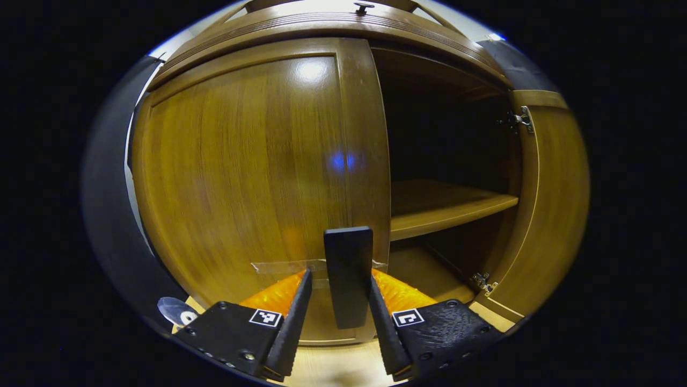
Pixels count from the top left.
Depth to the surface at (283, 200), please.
0.130 m.
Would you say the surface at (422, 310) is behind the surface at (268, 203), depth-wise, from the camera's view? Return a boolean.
False
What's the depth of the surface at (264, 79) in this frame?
0.094 m.
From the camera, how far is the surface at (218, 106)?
0.093 m.
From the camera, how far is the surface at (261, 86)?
0.096 m.
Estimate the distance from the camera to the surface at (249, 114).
0.103 m.
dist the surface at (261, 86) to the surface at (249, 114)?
0.027 m.
